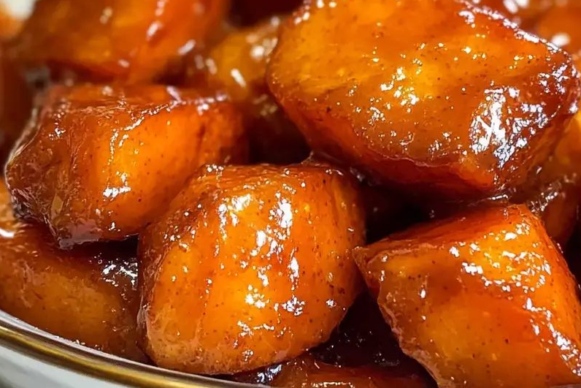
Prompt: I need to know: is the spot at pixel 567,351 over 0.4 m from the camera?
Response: no

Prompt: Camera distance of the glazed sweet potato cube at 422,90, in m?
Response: 0.210 m

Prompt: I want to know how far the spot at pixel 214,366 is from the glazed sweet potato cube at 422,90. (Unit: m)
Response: 0.050 m

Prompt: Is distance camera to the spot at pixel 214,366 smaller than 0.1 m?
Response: no

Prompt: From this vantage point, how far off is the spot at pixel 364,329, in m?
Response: 0.214 m

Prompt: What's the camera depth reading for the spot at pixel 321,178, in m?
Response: 0.212 m

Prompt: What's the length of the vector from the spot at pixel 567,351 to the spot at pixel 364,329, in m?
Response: 0.034 m

